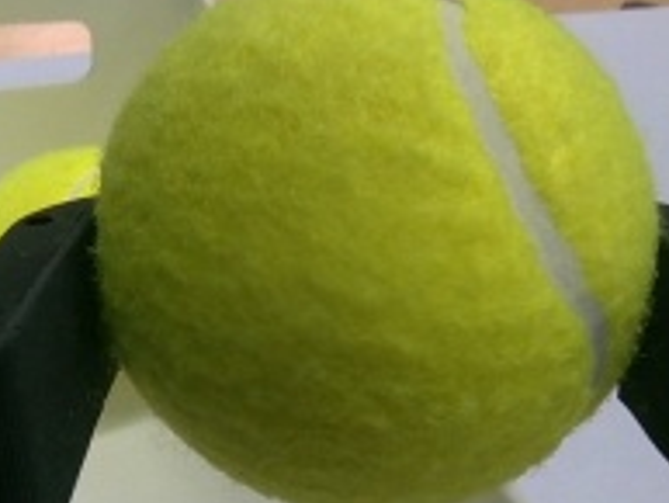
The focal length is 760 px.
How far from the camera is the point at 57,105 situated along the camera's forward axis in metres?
0.253

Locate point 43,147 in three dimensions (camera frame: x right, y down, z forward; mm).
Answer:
(-100, -35, 258)

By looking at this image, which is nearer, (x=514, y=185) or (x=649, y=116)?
(x=514, y=185)

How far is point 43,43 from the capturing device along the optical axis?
38.0 centimetres

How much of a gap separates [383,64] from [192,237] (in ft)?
0.082

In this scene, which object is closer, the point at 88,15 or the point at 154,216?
the point at 154,216

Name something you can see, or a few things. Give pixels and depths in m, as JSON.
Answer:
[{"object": "tennis ball", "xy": [376, 227], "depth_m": 0.069}]

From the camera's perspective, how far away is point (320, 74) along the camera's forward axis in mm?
72

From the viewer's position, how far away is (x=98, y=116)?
0.852ft

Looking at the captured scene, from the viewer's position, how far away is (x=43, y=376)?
7.9cm

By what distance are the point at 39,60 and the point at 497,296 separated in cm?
31.7

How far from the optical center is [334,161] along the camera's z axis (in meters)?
0.070

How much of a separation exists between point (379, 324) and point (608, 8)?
551 mm

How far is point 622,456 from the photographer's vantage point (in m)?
0.260

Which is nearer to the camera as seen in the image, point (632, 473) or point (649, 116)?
point (632, 473)

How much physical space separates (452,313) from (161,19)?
201mm

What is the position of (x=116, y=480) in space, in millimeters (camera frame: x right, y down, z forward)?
(-65, 68, 217)

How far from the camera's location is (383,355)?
70 millimetres
